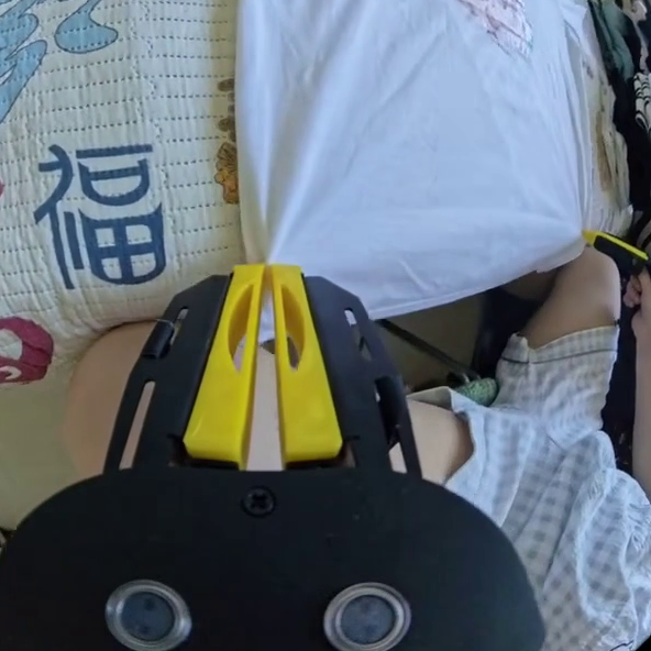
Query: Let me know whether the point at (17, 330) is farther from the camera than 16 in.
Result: no
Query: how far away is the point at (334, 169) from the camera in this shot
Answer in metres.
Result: The camera is 0.281 m from the point at (334, 169).
